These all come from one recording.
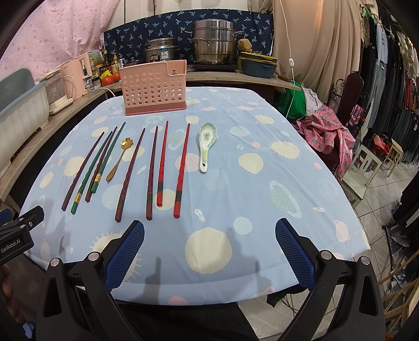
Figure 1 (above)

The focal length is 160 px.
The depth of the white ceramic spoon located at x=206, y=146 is 303 millimeters.
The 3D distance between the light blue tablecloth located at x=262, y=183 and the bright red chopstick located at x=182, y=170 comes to 126 millimeters.
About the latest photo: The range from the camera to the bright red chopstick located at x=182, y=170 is 256 millimeters.
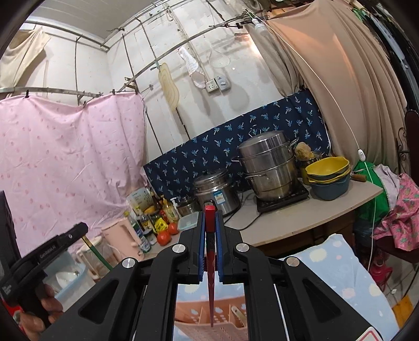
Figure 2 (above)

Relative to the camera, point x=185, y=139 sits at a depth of 1298 millimeters.
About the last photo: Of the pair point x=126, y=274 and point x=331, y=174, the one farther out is point x=331, y=174.
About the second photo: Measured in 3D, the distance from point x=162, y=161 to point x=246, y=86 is 894 millimeters.
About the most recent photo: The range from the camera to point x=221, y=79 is 1091 millimeters.
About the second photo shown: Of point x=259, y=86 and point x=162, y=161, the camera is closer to point x=259, y=86.
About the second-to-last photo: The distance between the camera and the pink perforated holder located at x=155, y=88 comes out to 376 millimeters.
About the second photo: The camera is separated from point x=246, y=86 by 1096 millimeters.
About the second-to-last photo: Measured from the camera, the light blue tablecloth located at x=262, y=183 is 241 millimeters away.
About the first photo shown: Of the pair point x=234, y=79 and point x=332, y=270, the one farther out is point x=234, y=79.
